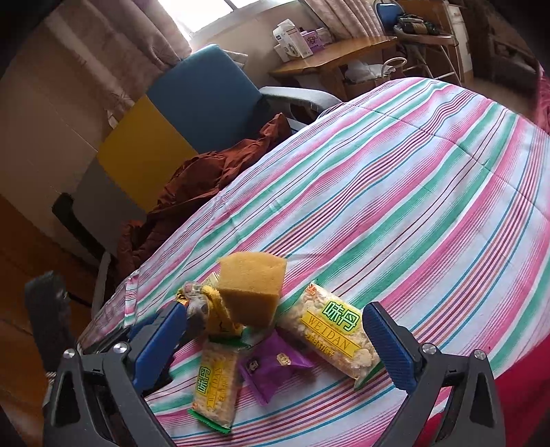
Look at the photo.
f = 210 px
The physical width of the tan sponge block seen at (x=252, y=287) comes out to 5.0 cm.
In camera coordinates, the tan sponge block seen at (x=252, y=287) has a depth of 15.7 cm.
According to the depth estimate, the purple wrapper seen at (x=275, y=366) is 15.6 cm from the camera.
